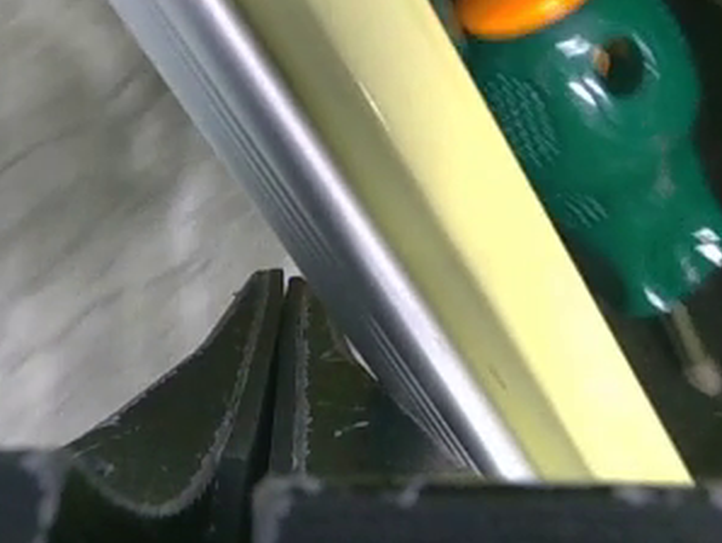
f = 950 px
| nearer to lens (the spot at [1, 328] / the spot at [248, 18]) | The spot at [248, 18] |
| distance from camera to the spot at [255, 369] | 104 mm |
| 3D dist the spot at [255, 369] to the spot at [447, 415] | 29 mm |
